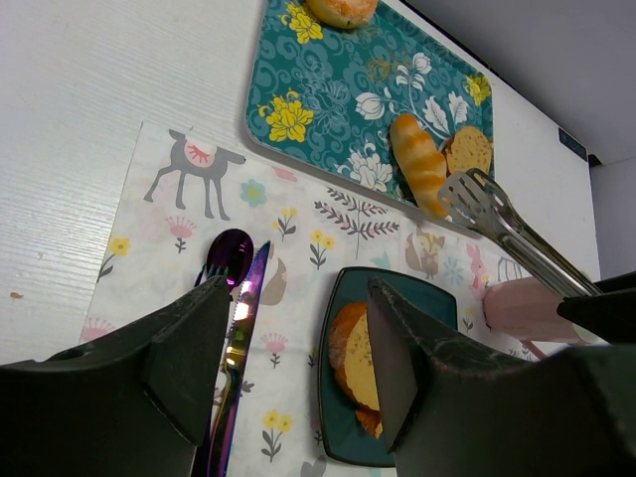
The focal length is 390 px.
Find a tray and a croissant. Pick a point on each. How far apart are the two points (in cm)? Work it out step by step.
Tray: pixel (330, 88), depth ≈ 43.9 cm
Croissant: pixel (420, 161), depth ≈ 44.3 cm
Offset in the image plane ≈ 13.1 cm
Depth offset = 44.3 - 43.9 = 0.4 cm
Distance = √(offset in the image plane² + depth offset²) = √(13.1² + 0.4²) = 13.1 cm
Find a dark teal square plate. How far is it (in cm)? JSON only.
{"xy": [348, 441], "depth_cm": 34.3}
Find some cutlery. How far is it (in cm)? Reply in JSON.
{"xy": [245, 308], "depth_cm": 33.8}
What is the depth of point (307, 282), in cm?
37.7
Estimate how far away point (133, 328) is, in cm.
9.3
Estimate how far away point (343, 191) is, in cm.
42.3
